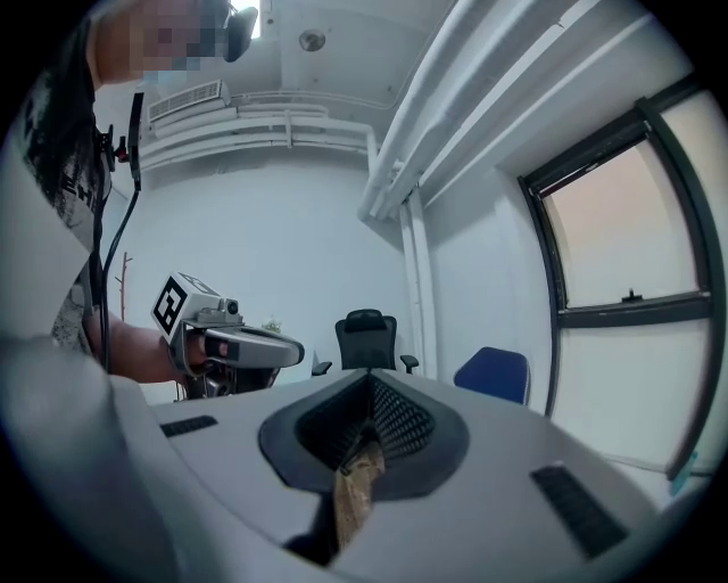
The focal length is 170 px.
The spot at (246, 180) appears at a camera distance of 144.5 centimeters.
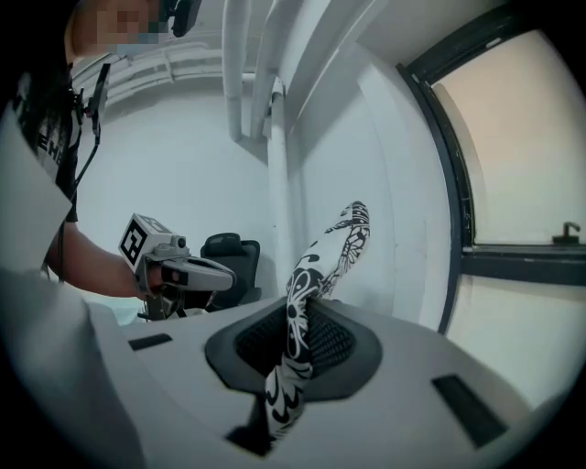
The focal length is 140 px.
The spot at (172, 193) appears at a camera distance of 101.1 centimeters.
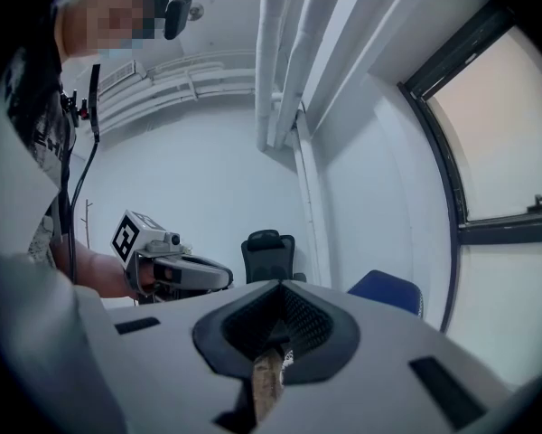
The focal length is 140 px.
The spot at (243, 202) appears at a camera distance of 144.0 centimeters.
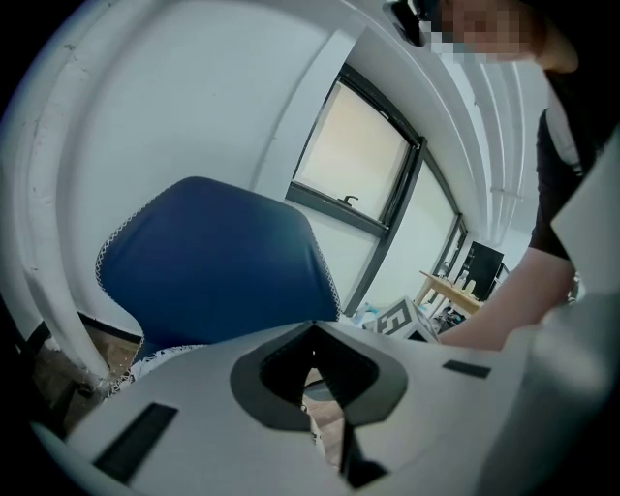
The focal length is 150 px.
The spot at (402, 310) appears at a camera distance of 17.1 centimeters.
